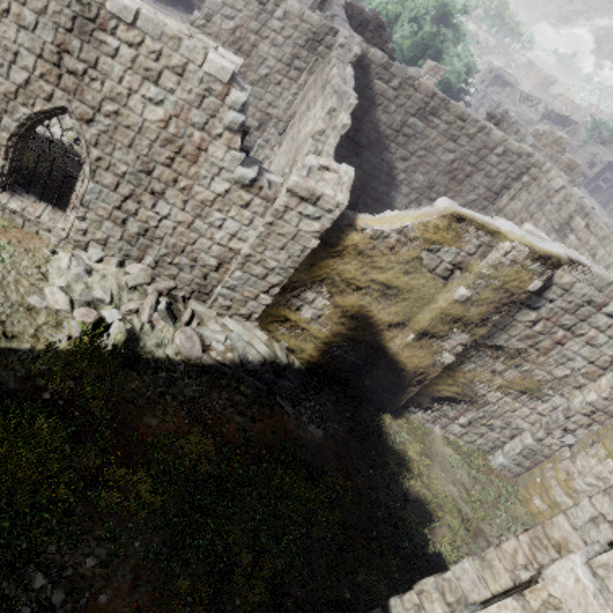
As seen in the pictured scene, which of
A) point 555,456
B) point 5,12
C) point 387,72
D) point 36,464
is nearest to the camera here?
point 36,464

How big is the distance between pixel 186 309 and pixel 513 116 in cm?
2037

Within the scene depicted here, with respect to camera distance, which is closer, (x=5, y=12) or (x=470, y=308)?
(x=5, y=12)

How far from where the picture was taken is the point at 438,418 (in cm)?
1629

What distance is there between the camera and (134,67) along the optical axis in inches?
388

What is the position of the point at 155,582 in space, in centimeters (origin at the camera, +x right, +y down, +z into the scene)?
(-250, 440, 874)

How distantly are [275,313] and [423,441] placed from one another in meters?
5.54

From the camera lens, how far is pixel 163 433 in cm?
1076

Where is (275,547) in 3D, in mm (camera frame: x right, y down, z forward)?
(-686, 4494, 10590)

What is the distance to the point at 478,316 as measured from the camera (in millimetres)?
13359

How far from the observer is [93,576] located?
27.3ft

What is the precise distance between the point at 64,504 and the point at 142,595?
190 cm

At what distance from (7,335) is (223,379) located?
5.10m

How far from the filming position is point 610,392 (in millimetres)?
14838

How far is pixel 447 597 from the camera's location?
7.25 metres

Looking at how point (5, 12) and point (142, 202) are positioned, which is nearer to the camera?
point (5, 12)

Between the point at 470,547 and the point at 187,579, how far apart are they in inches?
300

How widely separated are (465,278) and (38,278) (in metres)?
10.1

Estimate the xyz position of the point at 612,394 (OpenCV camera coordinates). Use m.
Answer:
(7.50, 2.06, 14.88)

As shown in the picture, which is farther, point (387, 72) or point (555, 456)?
point (387, 72)

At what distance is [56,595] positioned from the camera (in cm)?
780

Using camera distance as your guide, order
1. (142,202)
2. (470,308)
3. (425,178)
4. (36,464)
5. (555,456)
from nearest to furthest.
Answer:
(36,464), (142,202), (470,308), (555,456), (425,178)

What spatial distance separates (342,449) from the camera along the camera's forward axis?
13.7m
